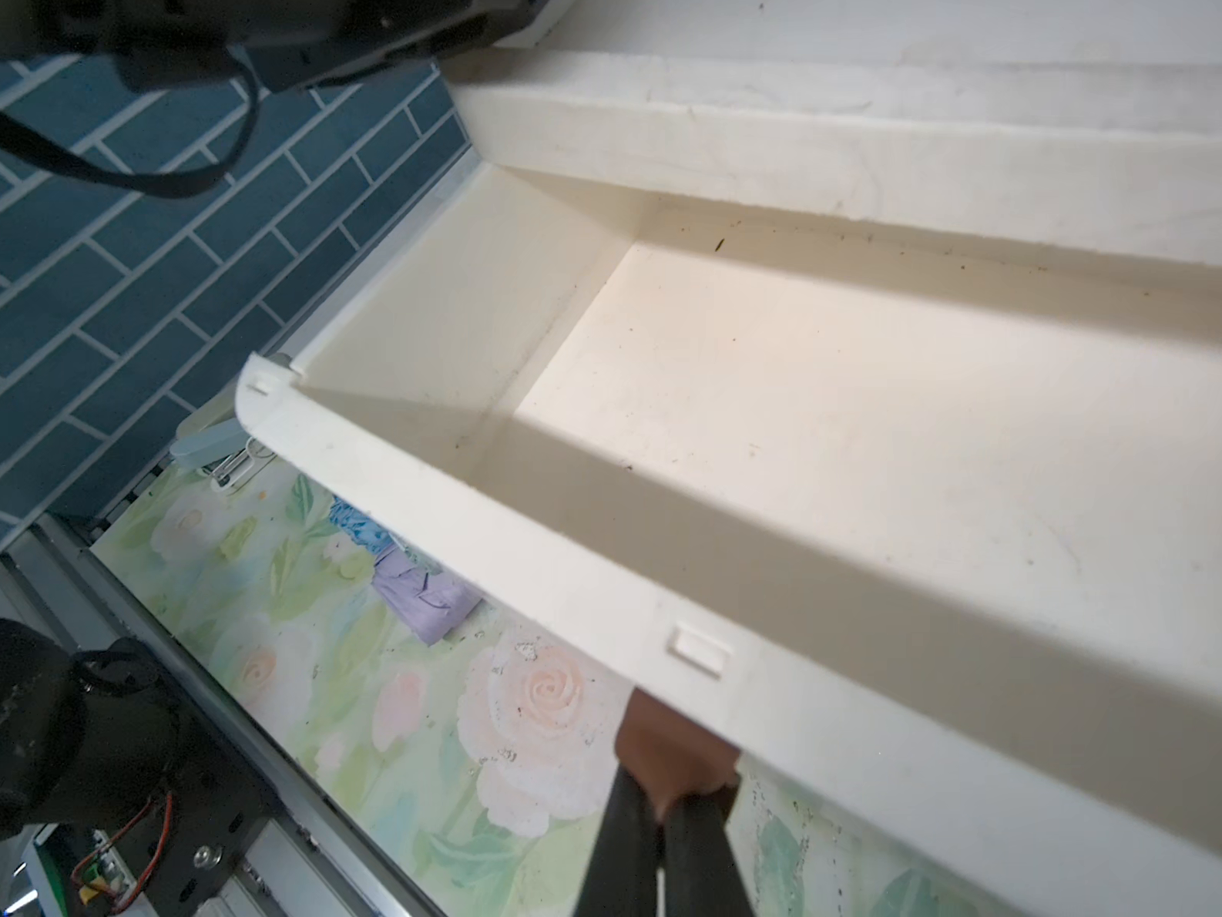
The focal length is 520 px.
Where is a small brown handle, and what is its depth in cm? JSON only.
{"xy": [666, 746], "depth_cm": 8.1}
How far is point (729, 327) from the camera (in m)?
0.17
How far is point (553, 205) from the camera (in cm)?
15.8
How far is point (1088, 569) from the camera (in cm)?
11.6
